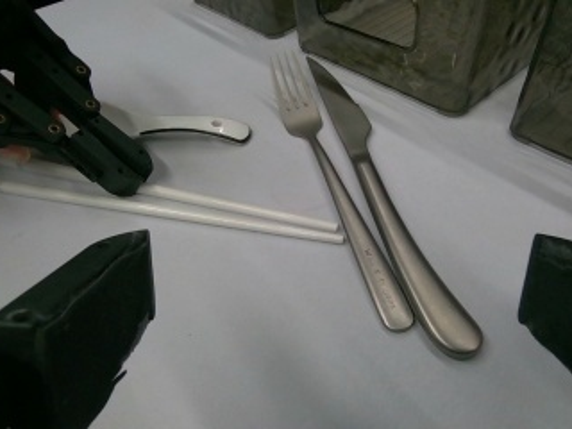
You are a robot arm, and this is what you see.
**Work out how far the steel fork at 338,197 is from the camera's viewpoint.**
19.6 centimetres

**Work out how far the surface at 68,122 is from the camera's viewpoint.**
22.3 centimetres

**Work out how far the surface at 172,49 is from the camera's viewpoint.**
34.9 centimetres

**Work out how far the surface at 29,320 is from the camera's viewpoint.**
5.4 centimetres

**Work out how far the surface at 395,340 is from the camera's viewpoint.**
14.7 centimetres

